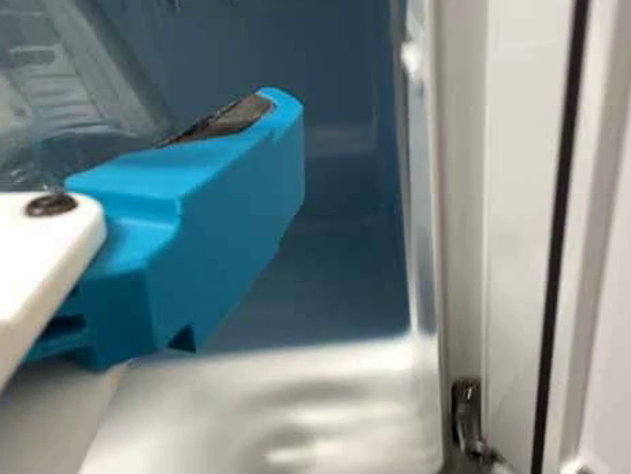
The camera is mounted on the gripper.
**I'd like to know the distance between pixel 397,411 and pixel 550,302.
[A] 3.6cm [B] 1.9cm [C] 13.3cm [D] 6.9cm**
[C]

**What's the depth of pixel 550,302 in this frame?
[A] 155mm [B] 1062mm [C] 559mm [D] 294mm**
[A]

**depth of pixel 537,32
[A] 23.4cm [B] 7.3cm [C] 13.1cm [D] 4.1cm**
[C]

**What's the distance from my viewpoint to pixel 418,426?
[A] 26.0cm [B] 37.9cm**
[A]

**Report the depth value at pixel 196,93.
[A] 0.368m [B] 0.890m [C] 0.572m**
[A]

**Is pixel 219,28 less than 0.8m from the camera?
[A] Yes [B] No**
[A]

